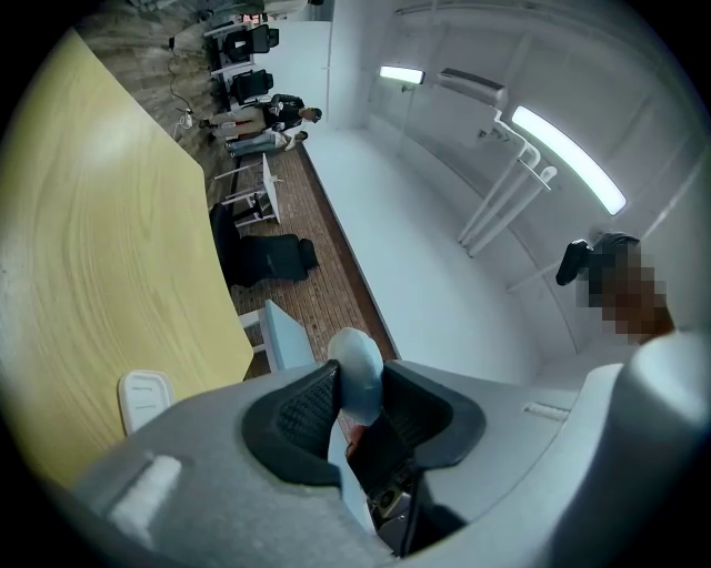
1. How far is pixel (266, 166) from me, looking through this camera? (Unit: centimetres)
160.7 centimetres.
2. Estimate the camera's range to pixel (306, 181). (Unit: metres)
2.299 metres.
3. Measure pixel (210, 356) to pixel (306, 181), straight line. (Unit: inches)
106.6 inches.
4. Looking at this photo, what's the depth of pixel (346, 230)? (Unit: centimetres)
177.6 centimetres.
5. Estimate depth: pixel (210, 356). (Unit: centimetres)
25.5 centimetres.
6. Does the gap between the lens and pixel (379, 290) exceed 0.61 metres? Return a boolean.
True
